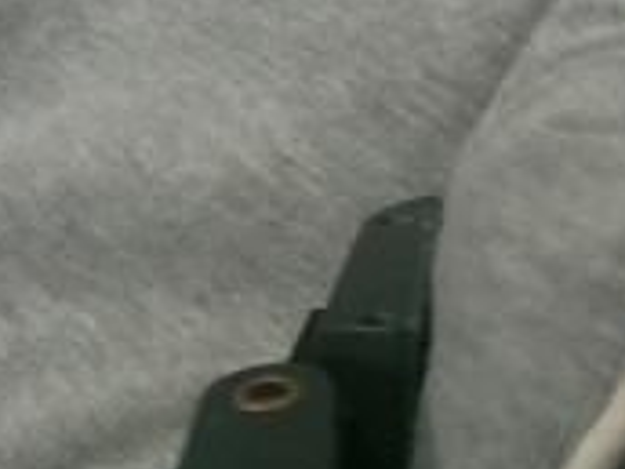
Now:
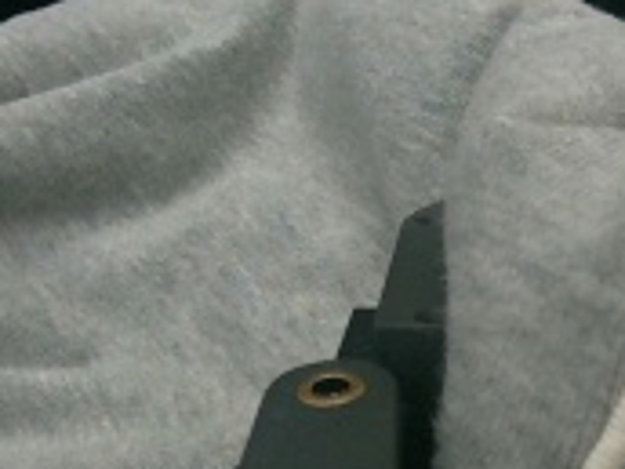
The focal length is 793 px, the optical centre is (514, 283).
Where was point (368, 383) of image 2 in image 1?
on the gripper
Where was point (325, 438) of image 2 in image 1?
on the gripper
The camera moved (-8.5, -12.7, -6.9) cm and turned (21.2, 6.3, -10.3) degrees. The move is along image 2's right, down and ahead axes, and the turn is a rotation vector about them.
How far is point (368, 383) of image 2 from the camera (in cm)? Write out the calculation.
Match in image 1: it moves with the camera, so can't triangulate
Estimated depth ~ 7.5 cm
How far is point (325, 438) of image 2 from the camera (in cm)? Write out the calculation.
Match in image 1: it moves with the camera, so can't triangulate
Estimated depth ~ 6.7 cm
